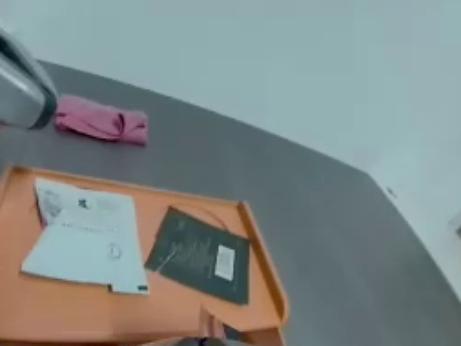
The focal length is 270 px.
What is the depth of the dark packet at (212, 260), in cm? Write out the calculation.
Physical size ≈ 8.5 cm
Endpoints: (157, 237), (248, 275)
Size in the image = √((248 − 157)² + (275 − 237)²) = 99 px
Depth = focal length × physical size ÷ size in the image = 270 × 8.5 ÷ 99 = 23.2 cm
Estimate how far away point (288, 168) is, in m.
0.639
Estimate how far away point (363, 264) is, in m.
0.492
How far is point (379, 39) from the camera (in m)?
0.600
